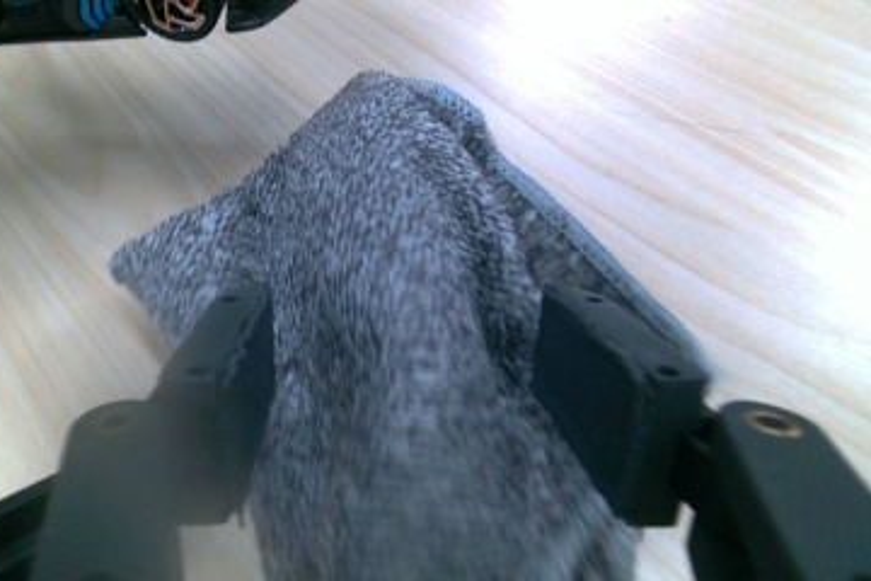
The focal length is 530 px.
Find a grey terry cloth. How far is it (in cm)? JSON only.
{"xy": [419, 482], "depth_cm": 9.3}
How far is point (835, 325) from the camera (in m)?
0.142
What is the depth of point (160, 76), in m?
0.213
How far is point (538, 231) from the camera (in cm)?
13.8
